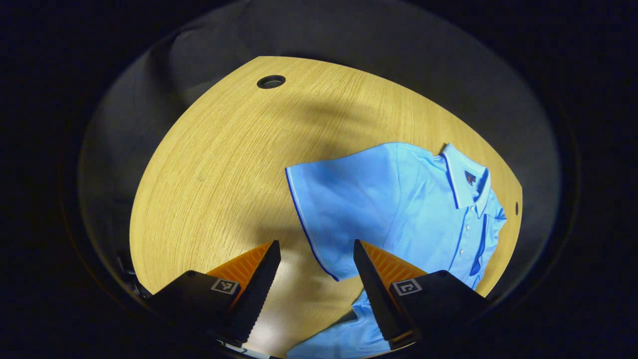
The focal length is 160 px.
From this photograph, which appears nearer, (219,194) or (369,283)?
(369,283)

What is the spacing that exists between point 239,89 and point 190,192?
232 millimetres

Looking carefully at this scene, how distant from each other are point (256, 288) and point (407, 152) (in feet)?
0.797

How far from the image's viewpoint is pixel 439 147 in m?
0.219

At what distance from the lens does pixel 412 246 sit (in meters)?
0.157

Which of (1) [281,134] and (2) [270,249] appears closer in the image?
(2) [270,249]

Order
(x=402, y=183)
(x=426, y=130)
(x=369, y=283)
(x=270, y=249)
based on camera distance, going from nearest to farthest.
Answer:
(x=369, y=283) < (x=270, y=249) < (x=402, y=183) < (x=426, y=130)

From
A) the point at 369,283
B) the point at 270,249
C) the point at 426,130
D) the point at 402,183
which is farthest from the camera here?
the point at 426,130

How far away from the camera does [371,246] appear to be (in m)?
0.131

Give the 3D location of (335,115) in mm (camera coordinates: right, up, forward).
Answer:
(25, 113, 220)

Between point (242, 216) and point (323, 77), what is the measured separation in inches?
12.31

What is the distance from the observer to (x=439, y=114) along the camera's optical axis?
25.1cm

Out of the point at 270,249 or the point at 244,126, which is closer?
the point at 270,249

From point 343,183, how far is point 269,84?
0.252m

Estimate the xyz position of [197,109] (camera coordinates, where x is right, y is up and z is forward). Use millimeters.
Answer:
(-243, 166, 218)

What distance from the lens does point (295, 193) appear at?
0.590 feet

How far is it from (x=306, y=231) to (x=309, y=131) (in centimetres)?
14.7

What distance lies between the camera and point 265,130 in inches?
8.07

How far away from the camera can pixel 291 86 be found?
0.239 metres

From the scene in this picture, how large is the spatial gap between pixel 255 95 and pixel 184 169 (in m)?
0.187

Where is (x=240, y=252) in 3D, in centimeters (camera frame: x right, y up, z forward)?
(-9.2, -9.4, 15.5)

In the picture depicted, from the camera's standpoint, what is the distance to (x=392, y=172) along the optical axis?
0.192 meters

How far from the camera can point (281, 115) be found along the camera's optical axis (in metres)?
0.215
